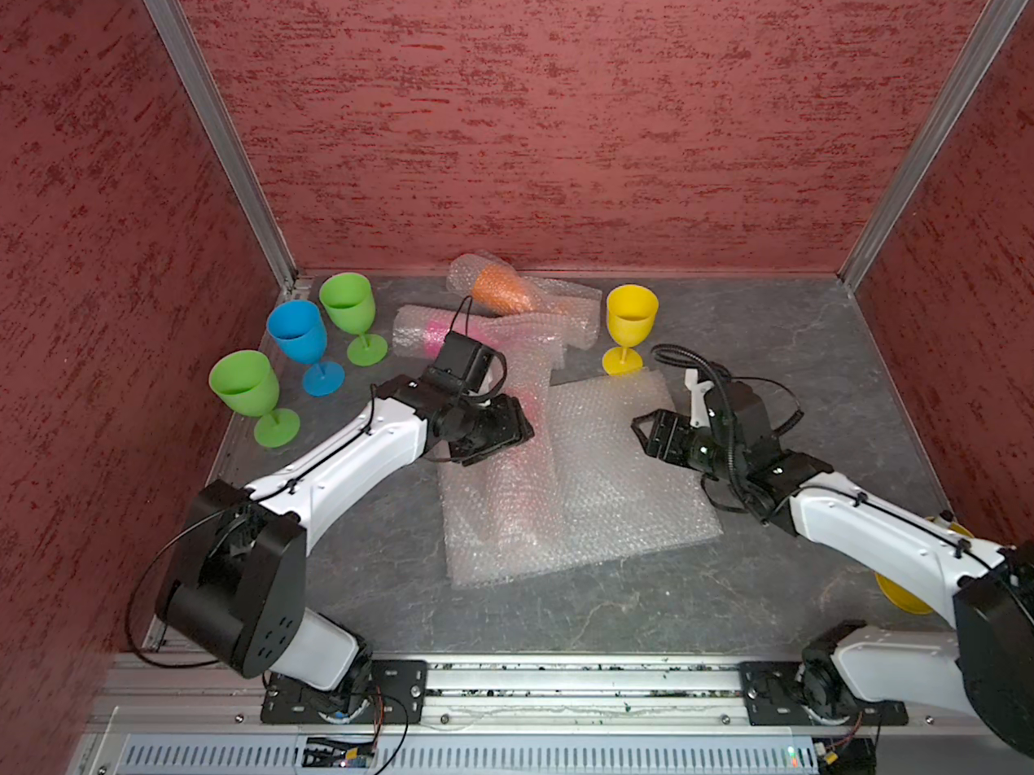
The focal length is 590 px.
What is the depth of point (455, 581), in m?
0.817
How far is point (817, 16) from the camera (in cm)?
85.6
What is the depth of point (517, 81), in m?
0.929
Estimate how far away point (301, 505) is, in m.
0.466
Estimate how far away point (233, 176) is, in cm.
105.0
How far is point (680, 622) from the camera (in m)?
0.816
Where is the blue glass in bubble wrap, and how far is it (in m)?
(300, 326), 0.974 m
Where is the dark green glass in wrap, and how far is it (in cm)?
(348, 299), 102.8 cm
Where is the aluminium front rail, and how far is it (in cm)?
(514, 692), 76.8 cm
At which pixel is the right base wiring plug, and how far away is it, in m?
(841, 761), 0.722 m
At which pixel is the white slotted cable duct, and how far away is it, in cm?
(413, 755), 71.9 cm
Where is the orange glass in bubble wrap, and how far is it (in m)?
(487, 281), 1.110 m
